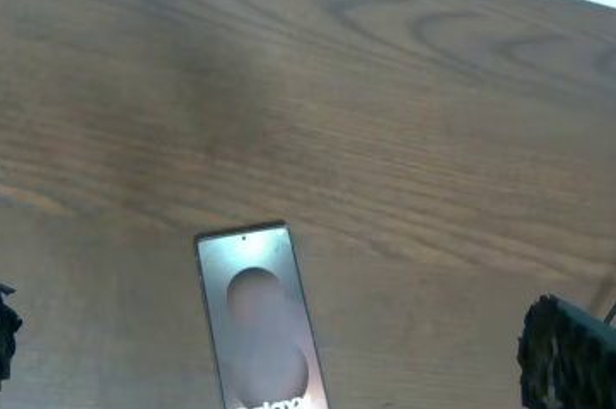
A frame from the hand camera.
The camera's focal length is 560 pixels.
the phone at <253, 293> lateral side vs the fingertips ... Left.
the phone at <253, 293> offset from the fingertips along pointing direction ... 25.8 centimetres.
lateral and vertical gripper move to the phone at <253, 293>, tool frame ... Left by 1.1 centimetres, then down by 22.7 centimetres.
